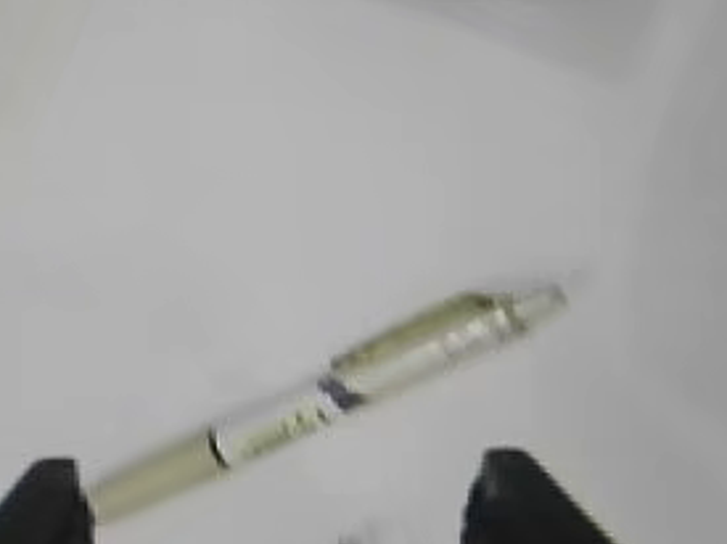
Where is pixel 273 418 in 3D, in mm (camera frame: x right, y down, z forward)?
(-23, 37, 331)

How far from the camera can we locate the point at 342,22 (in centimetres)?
34.1

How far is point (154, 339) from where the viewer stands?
34.9cm

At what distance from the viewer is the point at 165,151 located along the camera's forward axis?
13.85 inches

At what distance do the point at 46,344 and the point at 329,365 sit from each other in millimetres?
82

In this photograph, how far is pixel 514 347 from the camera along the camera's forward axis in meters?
0.325

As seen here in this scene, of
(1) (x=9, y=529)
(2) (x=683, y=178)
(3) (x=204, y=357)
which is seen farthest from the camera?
(3) (x=204, y=357)

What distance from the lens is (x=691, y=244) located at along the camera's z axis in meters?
0.316

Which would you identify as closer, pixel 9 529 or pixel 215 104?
pixel 9 529

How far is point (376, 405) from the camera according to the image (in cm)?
33.3

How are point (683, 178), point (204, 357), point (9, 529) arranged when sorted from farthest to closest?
point (204, 357) > point (683, 178) > point (9, 529)

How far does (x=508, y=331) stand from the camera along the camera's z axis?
0.320 metres

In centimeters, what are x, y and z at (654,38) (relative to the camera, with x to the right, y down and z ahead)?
(7.1, -5.7, 32.0)

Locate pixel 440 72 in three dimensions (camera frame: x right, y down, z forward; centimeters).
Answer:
(2.0, -5.1, 33.3)

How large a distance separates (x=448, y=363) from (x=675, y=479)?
0.194 feet

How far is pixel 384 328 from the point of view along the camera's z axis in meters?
0.333

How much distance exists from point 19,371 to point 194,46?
10.3 cm

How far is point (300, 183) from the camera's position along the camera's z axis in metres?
0.341

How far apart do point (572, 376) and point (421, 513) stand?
5.1 cm

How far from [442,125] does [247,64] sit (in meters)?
0.057

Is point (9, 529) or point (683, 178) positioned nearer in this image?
point (9, 529)

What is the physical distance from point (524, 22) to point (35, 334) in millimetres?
158

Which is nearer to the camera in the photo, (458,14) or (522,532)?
(522,532)
